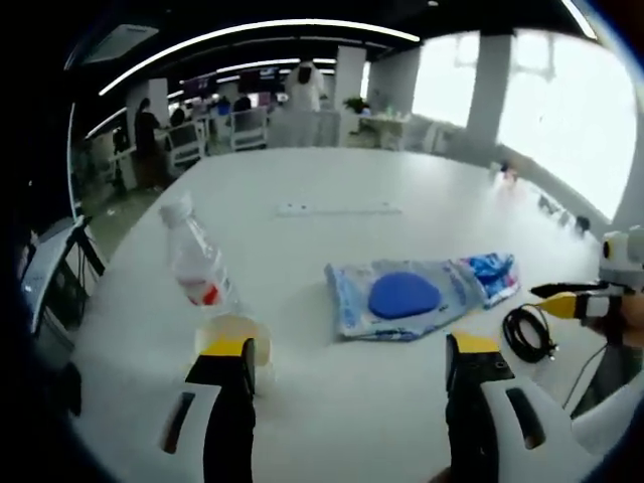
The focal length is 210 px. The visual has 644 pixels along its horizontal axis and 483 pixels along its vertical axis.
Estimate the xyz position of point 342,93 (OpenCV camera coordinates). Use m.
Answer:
(-0.012, -3.791, 4.237)

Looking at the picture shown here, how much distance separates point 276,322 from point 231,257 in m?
0.157

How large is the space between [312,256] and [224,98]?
442.6 cm

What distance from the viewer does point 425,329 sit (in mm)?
255

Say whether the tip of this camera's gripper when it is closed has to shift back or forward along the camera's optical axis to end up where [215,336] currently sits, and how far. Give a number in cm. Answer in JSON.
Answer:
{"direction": "forward", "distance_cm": 2.6}

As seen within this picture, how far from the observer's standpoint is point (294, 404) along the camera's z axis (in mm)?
177

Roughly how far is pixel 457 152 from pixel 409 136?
72.0 centimetres

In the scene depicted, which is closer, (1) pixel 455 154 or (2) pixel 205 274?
(2) pixel 205 274

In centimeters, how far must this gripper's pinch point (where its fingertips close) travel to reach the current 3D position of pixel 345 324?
13.0

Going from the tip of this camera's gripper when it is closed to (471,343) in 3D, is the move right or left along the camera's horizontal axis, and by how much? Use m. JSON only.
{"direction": "right", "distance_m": 0.072}

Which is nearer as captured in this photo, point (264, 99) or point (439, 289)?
point (439, 289)

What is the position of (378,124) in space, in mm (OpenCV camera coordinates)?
(580, -2007, 3024)

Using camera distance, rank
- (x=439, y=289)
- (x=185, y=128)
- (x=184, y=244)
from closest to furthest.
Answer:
(x=184, y=244), (x=439, y=289), (x=185, y=128)

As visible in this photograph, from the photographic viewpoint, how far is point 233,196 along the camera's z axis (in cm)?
50.2

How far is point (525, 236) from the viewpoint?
0.481 meters

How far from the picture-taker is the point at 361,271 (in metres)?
0.315

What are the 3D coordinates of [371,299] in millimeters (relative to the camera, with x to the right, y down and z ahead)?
(39, 69, 281)

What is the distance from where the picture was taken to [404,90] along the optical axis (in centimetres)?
348.1

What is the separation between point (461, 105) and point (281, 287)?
137.18 inches

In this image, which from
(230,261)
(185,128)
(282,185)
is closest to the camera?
(230,261)

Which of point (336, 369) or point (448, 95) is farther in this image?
point (448, 95)

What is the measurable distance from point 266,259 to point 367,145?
3.533 metres

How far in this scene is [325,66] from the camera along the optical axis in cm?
391.7

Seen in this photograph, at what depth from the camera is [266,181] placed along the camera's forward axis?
22.90 inches

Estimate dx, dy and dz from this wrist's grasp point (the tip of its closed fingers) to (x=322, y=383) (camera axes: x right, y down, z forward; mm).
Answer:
(-20, 97, 74)

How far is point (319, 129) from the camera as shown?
1.132 meters

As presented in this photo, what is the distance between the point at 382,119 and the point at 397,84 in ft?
6.722
